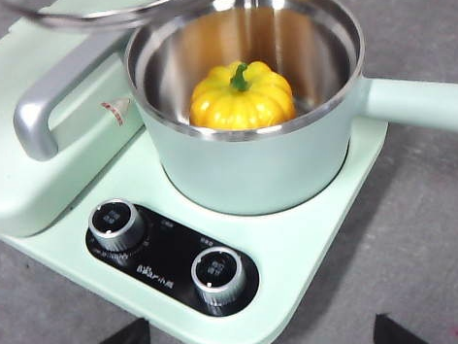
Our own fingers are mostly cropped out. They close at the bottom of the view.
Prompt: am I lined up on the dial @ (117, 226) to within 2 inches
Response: No.

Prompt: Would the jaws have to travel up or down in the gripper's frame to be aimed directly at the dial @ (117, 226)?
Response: down

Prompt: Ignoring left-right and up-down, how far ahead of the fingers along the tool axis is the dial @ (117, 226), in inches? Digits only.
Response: 6.8

